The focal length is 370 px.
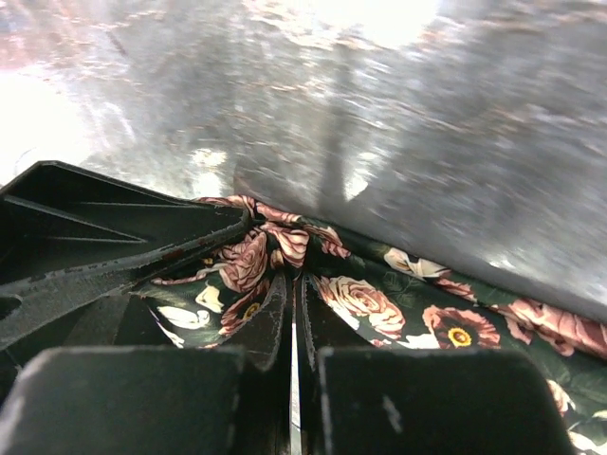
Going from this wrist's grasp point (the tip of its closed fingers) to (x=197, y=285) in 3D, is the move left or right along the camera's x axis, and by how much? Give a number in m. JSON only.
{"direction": "left", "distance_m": 0.034}

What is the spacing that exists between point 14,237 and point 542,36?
6.23 inches

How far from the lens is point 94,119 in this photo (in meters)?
0.188

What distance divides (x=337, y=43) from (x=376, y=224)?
5.3 cm

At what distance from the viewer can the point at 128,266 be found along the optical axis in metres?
0.117

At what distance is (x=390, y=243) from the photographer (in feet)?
0.385

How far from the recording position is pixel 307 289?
0.121 m

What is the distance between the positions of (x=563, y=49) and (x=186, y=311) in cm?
12.2

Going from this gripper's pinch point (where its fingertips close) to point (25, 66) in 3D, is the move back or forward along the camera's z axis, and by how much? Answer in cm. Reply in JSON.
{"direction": "forward", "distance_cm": 5.0}

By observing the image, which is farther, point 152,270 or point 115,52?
point 115,52

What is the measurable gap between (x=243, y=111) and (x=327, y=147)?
32 millimetres

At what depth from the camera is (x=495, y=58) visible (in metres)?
0.070

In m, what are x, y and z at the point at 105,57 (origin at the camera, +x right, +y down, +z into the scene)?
(-0.079, -0.069, 0.148)

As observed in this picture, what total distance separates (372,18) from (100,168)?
0.201 m

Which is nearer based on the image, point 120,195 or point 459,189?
point 459,189

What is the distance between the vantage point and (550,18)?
0.062 m

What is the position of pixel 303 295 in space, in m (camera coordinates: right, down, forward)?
(0.001, 0.021, 0.116)

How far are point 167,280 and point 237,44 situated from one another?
0.261ft

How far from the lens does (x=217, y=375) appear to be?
1.56 inches

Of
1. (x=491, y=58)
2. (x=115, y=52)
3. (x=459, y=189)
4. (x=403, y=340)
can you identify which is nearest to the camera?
(x=491, y=58)

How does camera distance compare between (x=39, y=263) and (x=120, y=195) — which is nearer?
(x=39, y=263)

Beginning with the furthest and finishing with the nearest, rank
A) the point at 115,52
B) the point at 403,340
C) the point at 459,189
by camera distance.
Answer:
the point at 115,52, the point at 403,340, the point at 459,189

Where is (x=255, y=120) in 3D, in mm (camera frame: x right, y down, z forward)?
(-15, -35, 119)

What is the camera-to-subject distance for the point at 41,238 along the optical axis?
0.130 meters

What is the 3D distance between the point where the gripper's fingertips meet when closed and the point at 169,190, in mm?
85

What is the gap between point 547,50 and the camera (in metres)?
0.065

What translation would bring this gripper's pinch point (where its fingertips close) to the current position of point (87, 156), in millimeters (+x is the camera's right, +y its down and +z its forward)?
(-129, -64, 76)
